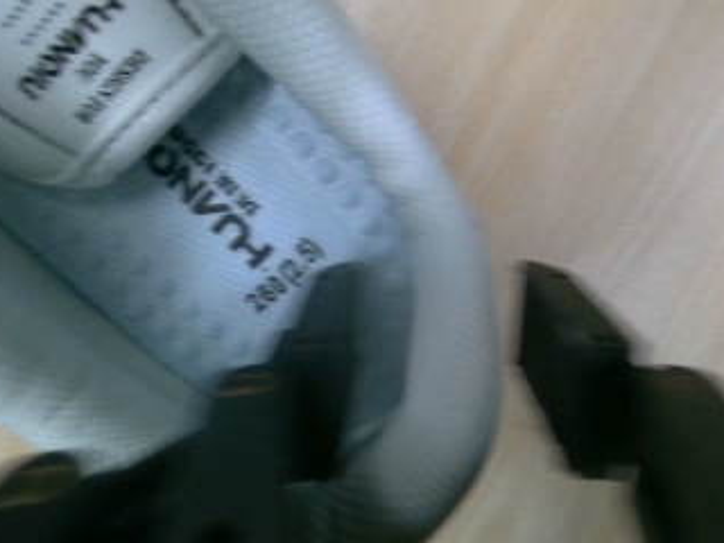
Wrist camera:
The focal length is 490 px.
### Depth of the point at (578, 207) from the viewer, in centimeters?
14.2 cm

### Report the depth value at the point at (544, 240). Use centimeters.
14.4 cm

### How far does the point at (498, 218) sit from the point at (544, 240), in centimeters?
1.5 cm

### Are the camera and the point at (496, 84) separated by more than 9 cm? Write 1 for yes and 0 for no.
1

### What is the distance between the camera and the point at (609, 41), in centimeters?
13.1 cm

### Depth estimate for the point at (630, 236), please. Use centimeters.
14.2 cm

